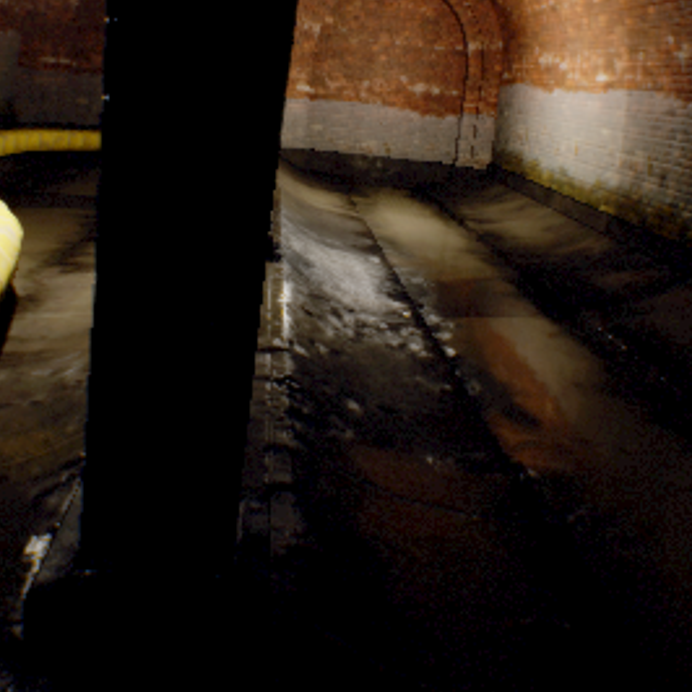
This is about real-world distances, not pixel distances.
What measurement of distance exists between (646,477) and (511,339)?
99.3 inches

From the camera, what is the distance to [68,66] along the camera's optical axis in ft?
52.3

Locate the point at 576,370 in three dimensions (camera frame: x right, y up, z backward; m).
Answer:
(1.86, -0.15, -6.81)

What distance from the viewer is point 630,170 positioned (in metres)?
10.3

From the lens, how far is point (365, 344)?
6.23 metres

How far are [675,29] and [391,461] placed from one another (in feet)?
23.6

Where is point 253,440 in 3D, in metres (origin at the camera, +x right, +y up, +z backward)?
(-0.40, -0.38, -3.82)

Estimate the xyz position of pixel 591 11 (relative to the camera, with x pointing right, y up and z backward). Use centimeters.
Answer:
(354, 480, -1122)

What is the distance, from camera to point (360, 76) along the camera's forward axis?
1643cm

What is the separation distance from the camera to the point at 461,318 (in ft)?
25.9

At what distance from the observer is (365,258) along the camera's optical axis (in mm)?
9312

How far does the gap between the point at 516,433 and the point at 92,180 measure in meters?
10.0

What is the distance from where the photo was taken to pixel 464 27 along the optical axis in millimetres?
15986

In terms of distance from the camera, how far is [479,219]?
42.7 ft

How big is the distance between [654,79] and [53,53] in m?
11.5

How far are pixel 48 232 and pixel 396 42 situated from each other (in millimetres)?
9521

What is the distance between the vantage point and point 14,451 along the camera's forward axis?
13.0ft
